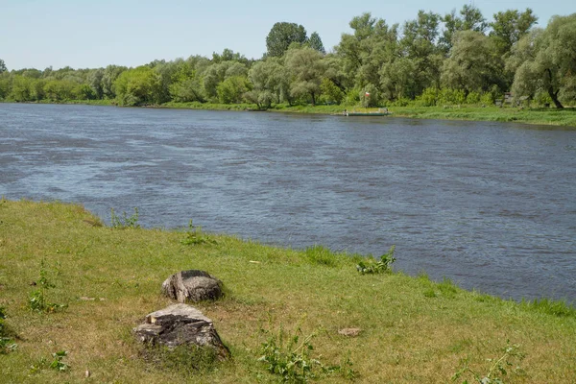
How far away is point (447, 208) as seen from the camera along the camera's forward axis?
25.5 meters

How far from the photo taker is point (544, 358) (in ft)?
31.6

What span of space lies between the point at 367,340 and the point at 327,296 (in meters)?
2.48

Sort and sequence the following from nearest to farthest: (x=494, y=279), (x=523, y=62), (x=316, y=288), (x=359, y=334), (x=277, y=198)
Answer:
(x=359, y=334) → (x=316, y=288) → (x=494, y=279) → (x=277, y=198) → (x=523, y=62)

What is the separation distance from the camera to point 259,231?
21.1m

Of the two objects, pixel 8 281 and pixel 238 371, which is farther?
pixel 8 281

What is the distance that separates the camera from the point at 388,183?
31.7m

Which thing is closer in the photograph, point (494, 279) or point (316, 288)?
point (316, 288)

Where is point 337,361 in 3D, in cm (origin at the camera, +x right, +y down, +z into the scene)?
(78, 266, 940)

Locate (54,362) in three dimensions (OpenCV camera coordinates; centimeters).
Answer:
(-314, 229, 805)

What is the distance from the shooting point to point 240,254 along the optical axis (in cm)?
1641

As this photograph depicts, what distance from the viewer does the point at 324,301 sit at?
483 inches

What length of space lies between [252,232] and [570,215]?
1324 centimetres

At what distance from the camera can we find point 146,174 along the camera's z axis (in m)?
33.7

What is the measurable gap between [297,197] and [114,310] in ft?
56.5

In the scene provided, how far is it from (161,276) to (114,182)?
1832 centimetres

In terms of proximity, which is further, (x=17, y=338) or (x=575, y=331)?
(x=575, y=331)

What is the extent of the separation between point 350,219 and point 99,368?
1564cm

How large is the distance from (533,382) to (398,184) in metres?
23.0

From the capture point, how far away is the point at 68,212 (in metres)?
20.9

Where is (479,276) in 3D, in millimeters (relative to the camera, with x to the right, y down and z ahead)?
(5340, 2342, 16703)

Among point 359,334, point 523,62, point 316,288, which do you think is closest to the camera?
point 359,334

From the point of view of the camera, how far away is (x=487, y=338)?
10.5 meters
